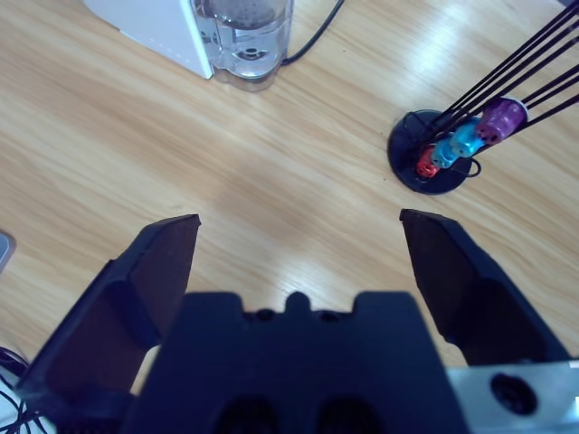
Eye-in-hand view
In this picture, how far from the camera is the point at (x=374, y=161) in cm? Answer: 34
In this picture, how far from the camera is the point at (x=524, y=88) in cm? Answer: 37
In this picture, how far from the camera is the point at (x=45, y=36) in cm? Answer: 31
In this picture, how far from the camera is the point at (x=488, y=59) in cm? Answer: 37
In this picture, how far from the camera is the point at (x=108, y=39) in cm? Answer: 32
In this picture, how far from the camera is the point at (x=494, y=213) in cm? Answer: 35
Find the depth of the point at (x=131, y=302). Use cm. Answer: 7
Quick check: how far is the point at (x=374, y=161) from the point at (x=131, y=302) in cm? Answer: 32
